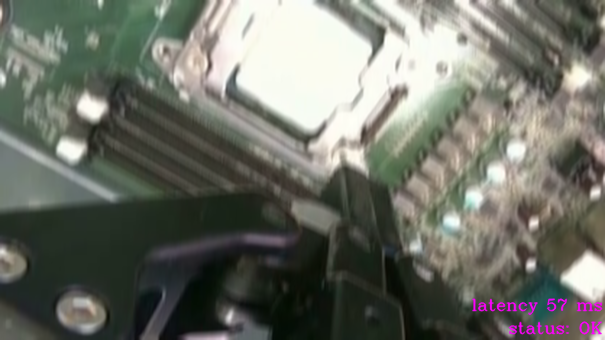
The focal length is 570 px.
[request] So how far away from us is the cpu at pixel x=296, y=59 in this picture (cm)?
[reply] 22
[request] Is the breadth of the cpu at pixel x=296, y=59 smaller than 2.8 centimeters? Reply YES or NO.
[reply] NO
